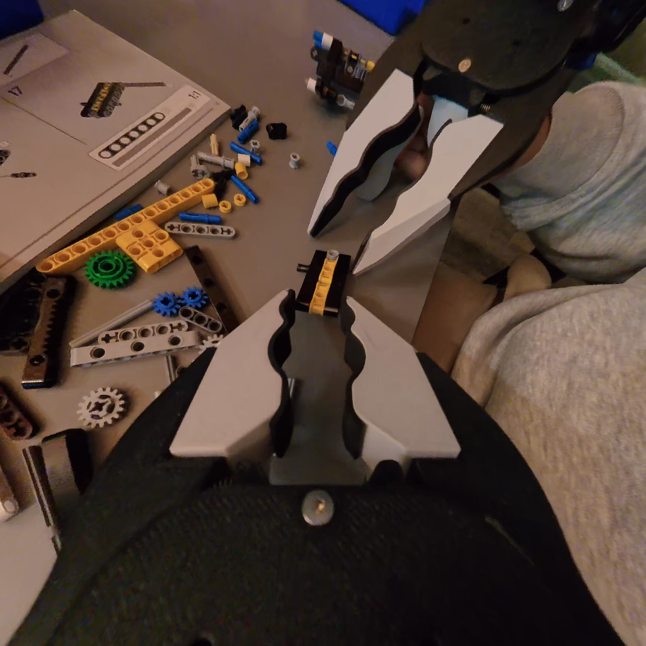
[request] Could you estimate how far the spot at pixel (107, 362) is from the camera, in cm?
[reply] 13.0 centimeters.
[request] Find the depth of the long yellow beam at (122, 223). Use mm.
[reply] 151 millimeters.
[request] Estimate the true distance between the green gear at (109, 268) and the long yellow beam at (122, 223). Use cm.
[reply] 2.7 centimeters.
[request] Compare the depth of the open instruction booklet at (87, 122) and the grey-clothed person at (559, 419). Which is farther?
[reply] The open instruction booklet.
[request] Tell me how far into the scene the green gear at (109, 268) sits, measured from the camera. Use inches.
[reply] 5.7 inches.
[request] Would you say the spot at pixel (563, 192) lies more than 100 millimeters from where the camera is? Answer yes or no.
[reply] Yes.
